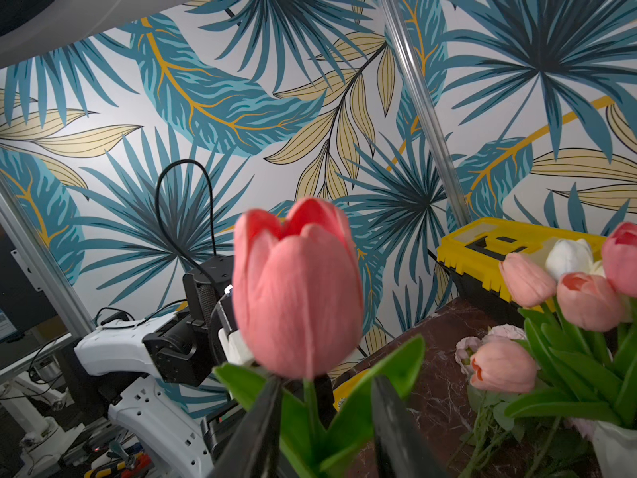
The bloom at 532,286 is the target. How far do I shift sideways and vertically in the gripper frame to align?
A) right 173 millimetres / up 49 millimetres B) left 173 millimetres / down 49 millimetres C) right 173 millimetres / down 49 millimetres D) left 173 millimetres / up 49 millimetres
C) right 173 millimetres / down 49 millimetres
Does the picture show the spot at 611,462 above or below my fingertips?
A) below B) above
A) below
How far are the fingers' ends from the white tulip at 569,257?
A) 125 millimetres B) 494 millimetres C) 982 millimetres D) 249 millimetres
D) 249 millimetres
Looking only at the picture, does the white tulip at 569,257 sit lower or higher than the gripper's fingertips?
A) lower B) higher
B) higher
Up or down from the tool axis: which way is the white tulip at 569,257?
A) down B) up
A) down
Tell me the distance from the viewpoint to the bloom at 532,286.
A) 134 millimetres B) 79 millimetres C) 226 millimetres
C) 226 millimetres
